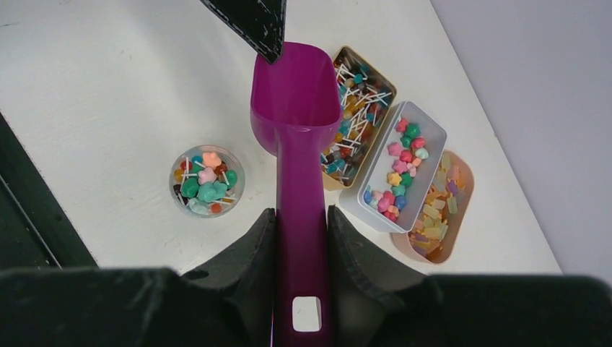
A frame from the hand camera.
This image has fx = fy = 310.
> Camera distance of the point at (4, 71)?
Looks like 34 cm.
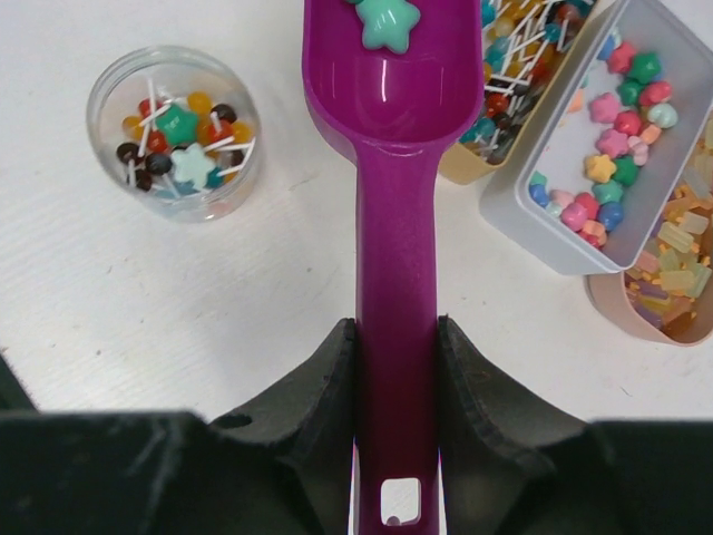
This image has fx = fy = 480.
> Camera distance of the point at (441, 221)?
Looks like 34 cm.
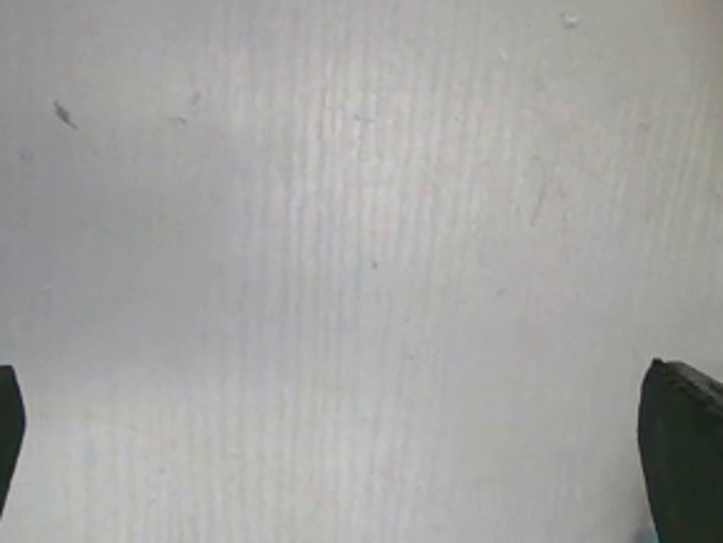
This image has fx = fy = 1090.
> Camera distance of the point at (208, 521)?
Looks like 30 cm.
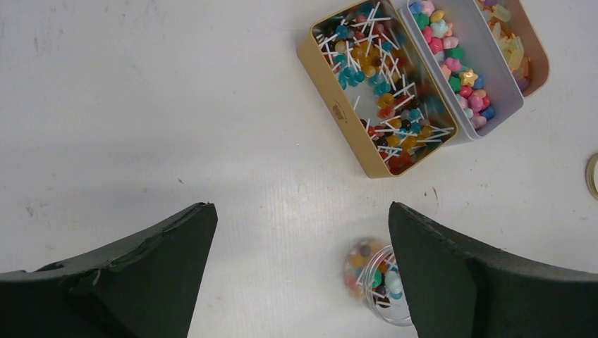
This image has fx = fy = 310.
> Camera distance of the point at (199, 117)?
Looks like 33 cm.
